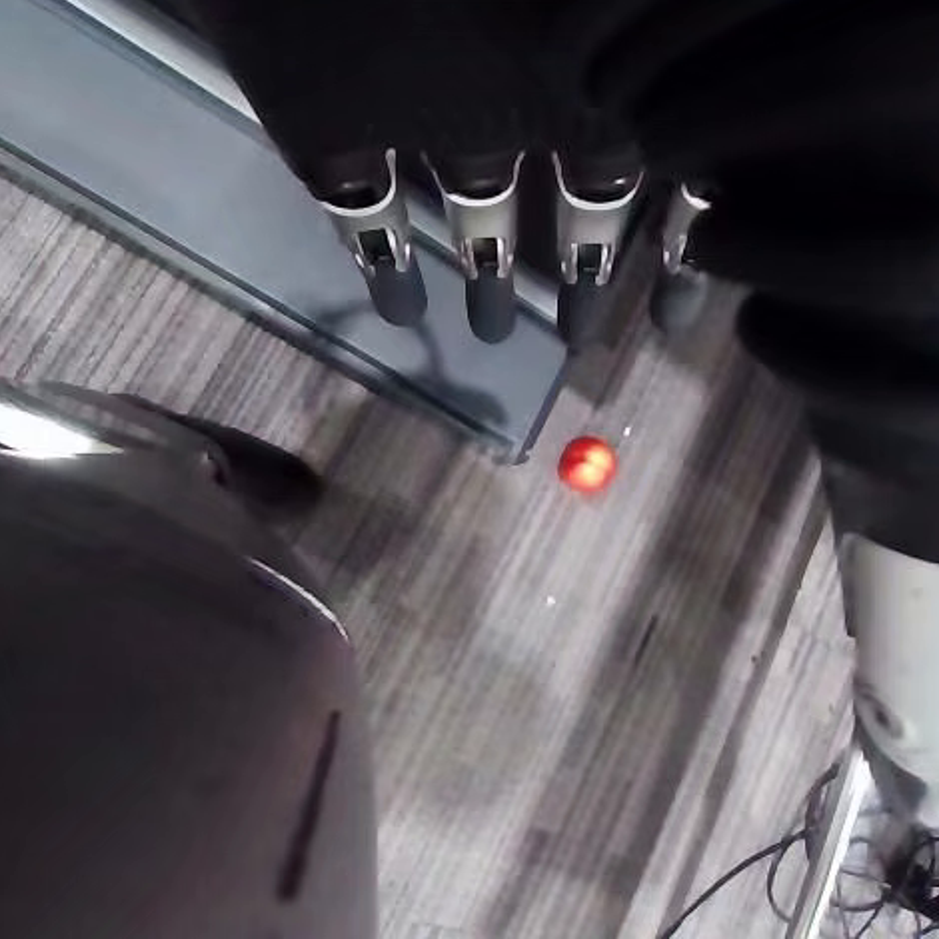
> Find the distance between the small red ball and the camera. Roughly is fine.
56 centimeters.
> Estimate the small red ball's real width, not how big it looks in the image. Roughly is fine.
5 centimeters.
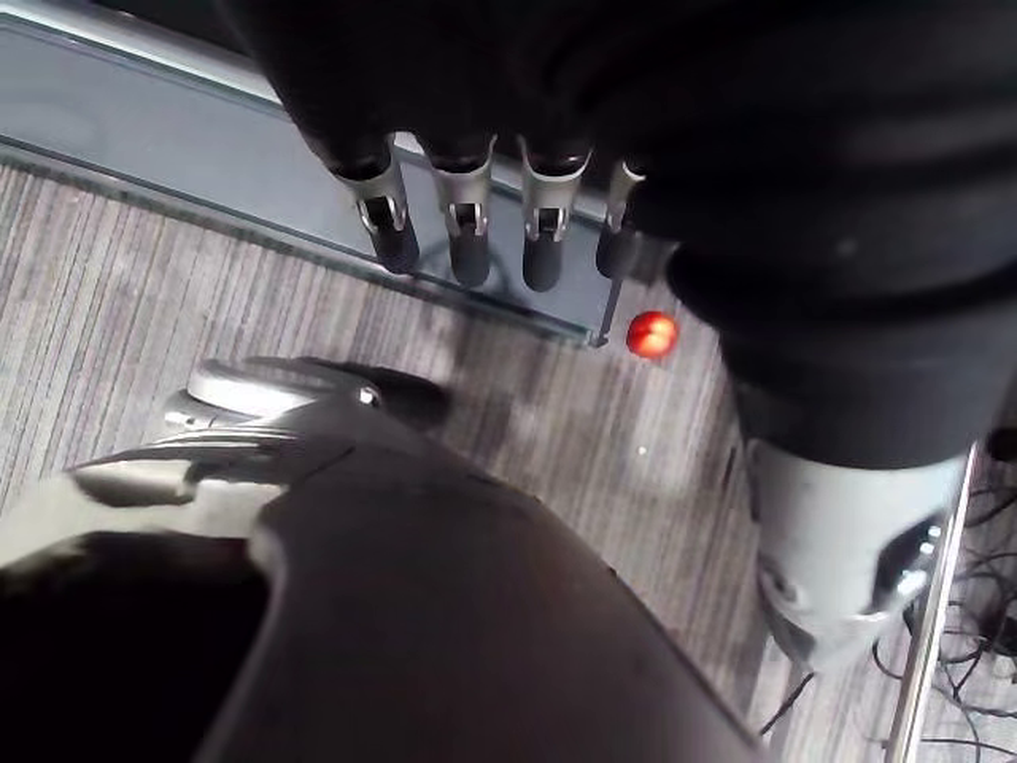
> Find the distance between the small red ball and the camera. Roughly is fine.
54 centimeters.
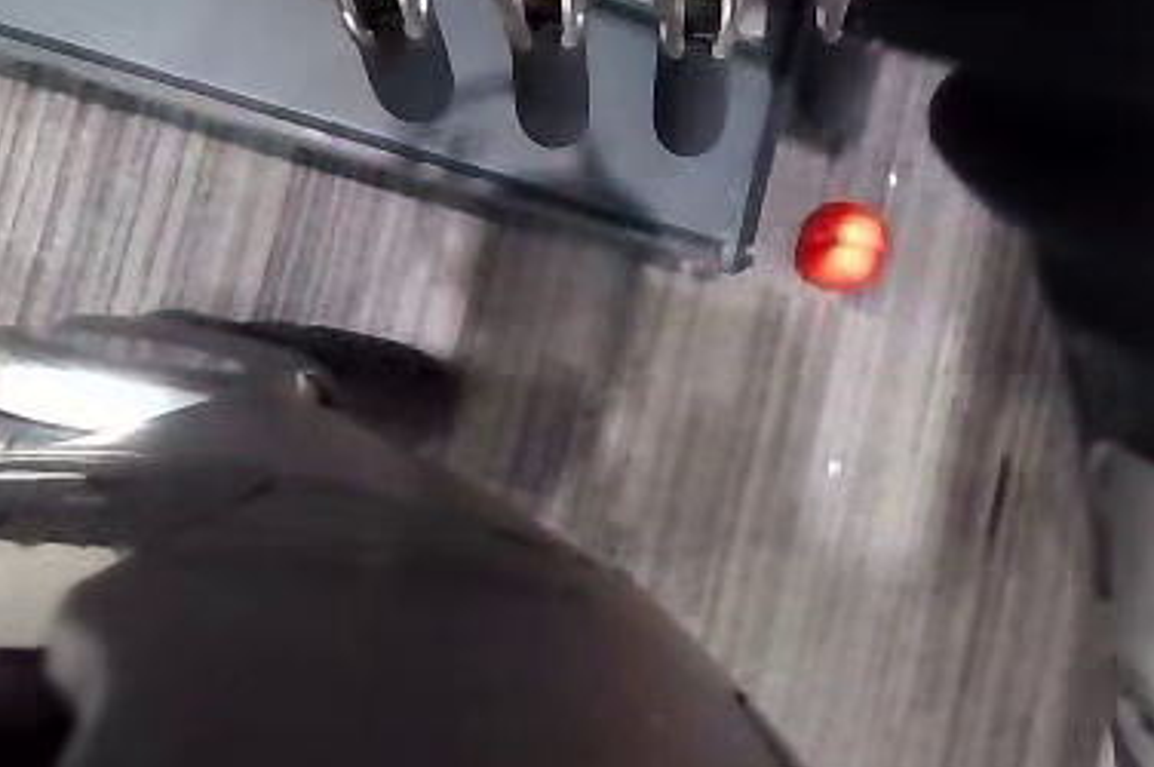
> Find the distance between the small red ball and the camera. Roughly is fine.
54 centimeters.
